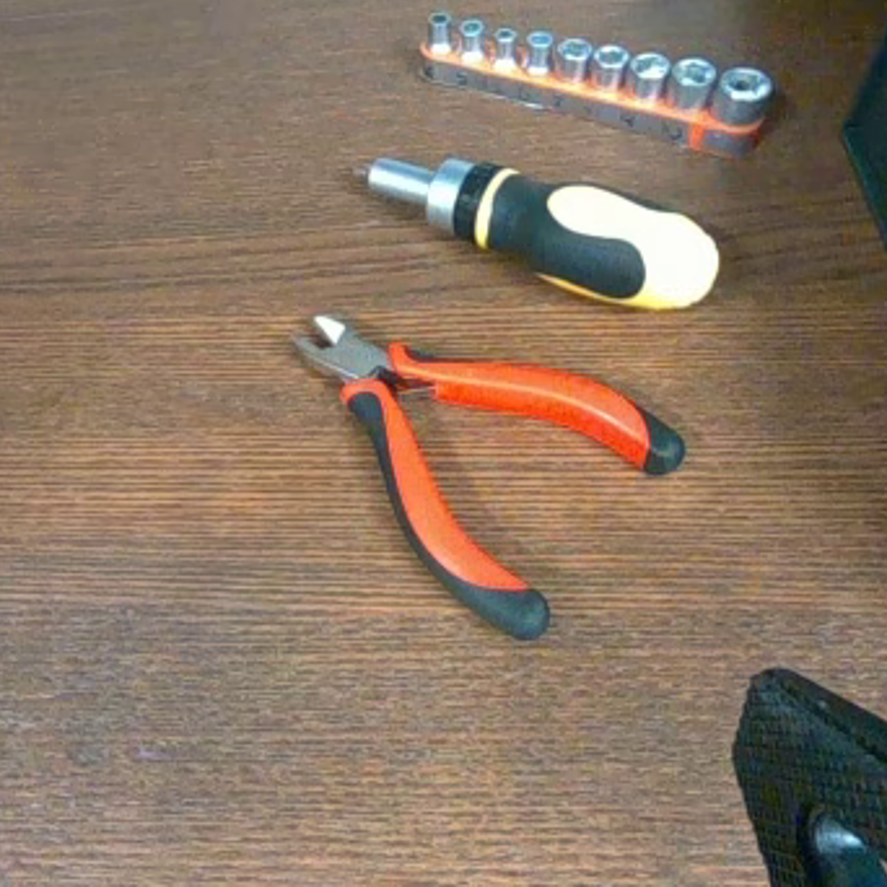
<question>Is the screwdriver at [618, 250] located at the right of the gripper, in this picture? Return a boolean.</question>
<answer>true</answer>
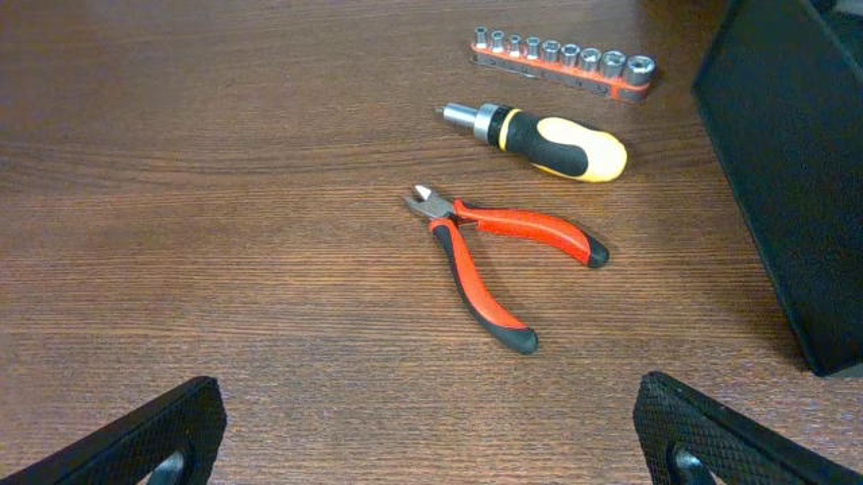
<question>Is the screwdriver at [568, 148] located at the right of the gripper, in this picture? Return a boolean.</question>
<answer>true</answer>
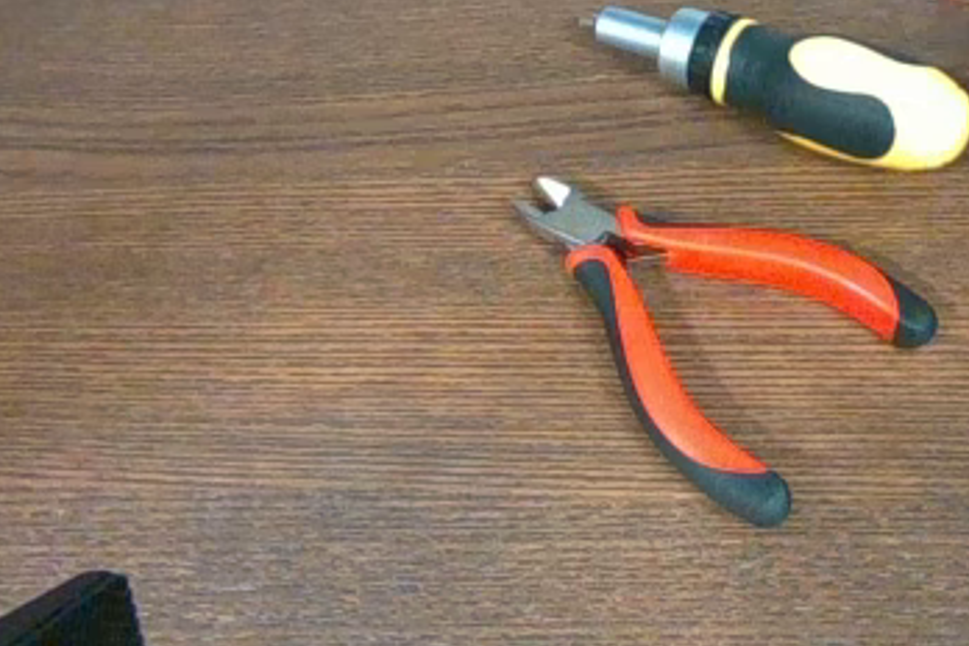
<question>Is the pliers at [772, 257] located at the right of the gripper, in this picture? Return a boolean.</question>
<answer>true</answer>
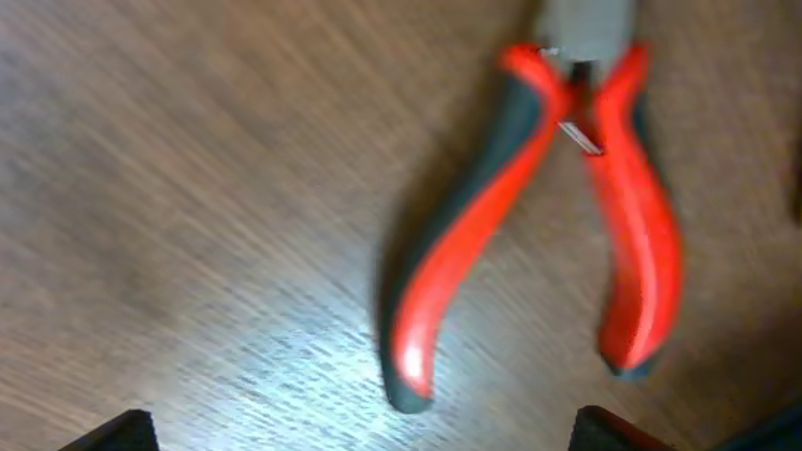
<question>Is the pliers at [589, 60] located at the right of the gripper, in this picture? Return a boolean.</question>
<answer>true</answer>
